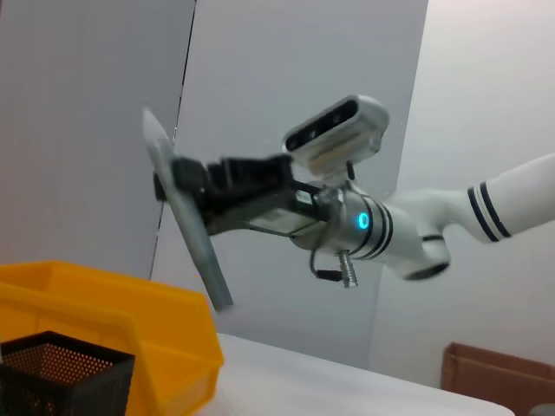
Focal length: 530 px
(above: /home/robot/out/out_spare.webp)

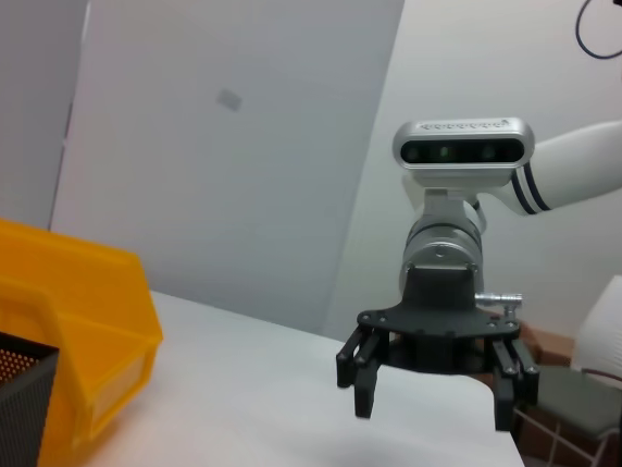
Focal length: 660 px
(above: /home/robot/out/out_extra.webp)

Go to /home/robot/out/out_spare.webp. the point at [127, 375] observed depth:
13.7 inches
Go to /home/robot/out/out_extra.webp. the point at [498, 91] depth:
109.7 inches
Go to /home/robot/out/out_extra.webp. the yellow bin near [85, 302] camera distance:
20.6 inches
